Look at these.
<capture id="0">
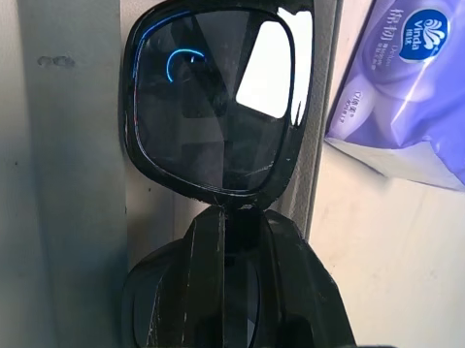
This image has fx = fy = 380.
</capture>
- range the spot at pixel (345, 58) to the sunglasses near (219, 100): 5.5 in
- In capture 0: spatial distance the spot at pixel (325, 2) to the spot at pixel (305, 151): 1.9 in
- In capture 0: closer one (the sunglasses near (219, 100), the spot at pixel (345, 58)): the sunglasses near (219, 100)
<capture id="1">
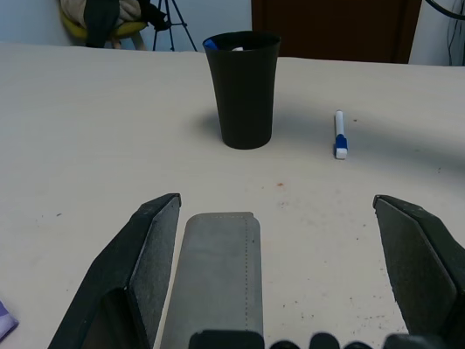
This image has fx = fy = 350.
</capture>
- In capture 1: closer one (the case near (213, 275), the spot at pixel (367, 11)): the case near (213, 275)
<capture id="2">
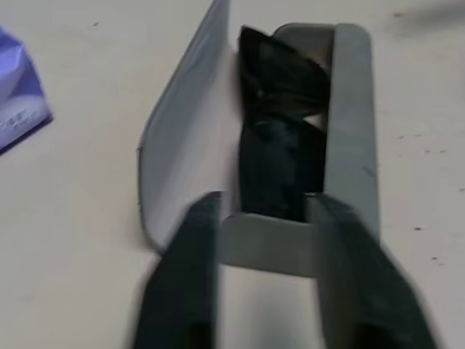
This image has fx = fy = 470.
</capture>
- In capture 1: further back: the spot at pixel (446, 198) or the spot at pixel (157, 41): the spot at pixel (157, 41)
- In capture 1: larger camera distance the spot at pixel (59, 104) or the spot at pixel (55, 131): the spot at pixel (59, 104)
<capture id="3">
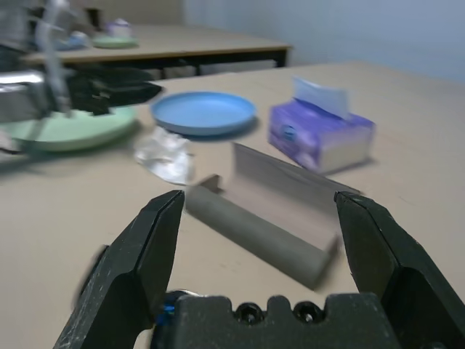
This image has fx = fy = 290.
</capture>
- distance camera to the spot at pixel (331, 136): 13.9 in
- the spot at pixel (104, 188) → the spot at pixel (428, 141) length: 20.4 in
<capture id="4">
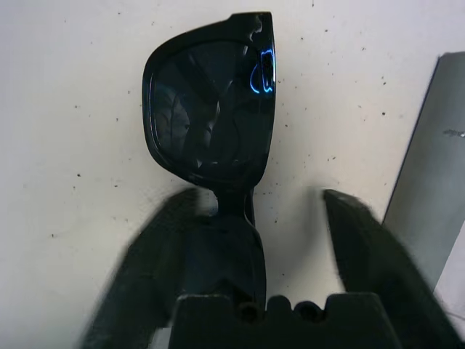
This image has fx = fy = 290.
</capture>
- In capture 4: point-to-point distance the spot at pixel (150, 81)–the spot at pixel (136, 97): 0.5 in
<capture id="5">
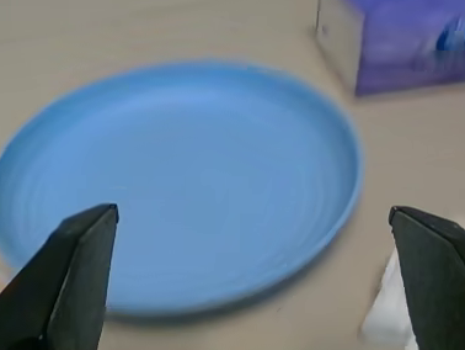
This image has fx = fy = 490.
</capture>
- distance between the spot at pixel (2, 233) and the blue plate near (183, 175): 3.7 in
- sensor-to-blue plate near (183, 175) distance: 10.3 in
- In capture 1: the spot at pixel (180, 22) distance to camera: 84.2 in
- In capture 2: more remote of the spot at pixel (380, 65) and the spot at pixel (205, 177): the spot at pixel (380, 65)
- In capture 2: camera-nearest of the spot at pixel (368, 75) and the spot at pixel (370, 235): the spot at pixel (370, 235)
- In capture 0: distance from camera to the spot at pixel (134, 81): 4.0 in
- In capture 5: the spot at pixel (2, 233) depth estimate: 8.4 in
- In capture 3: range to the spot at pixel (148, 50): 46.0 in
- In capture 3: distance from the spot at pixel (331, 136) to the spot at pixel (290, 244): 7.0 in
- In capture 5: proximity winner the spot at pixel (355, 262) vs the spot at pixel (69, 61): the spot at pixel (355, 262)
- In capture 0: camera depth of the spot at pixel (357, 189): 11.0 in
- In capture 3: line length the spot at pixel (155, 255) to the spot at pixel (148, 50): 49.0 in
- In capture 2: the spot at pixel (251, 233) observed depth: 6.3 in
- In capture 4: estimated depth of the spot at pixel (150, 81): 4.3 in
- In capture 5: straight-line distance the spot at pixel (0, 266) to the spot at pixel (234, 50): 9.4 in
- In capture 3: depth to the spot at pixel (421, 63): 49.6 in
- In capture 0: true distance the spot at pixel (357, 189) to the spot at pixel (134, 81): 8.4 in
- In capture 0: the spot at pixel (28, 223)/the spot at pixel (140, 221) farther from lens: the spot at pixel (140, 221)
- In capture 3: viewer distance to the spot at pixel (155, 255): 3.5 in
